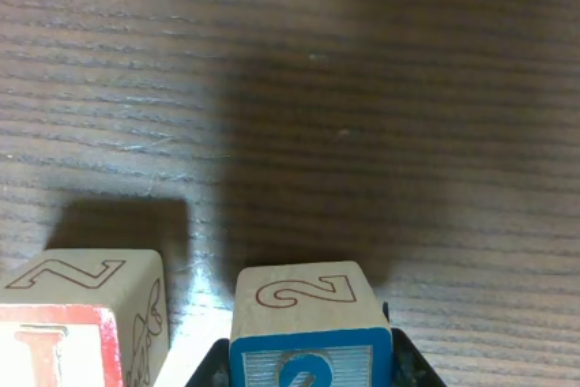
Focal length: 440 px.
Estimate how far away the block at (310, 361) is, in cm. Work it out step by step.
Real size ≈ 2.9 cm
Edges: (230, 361), (390, 361)
Size in the image = 390 - 230 = 160 px
Distance from the camera = focal length × real size / size in the image = 440 × 2.9 / 160 = 8.0 cm
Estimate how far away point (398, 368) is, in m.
0.079
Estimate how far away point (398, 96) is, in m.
0.100
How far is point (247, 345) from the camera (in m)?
0.079
